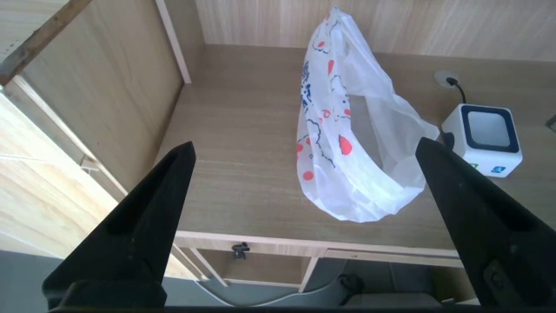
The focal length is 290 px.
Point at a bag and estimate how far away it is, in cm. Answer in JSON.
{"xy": [347, 129], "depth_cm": 37.8}
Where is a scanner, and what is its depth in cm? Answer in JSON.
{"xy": [487, 134], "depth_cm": 47.5}
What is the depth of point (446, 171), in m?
0.10
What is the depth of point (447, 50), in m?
0.66
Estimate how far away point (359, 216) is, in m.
0.41
